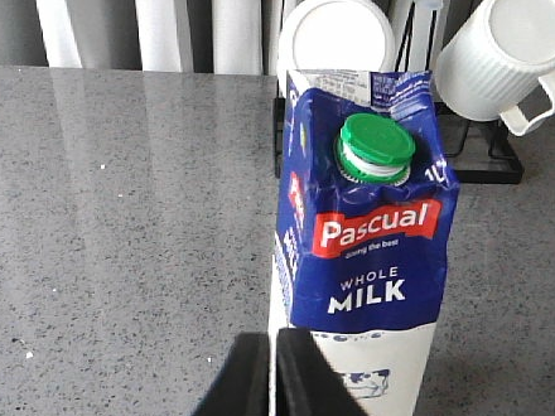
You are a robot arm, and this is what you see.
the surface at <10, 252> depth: 472 mm
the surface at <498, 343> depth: 415 mm
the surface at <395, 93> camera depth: 272 mm
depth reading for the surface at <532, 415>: 372 mm
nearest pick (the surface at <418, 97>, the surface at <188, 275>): The surface at <418, 97>
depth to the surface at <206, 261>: 469 mm
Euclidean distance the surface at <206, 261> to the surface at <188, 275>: 19 mm
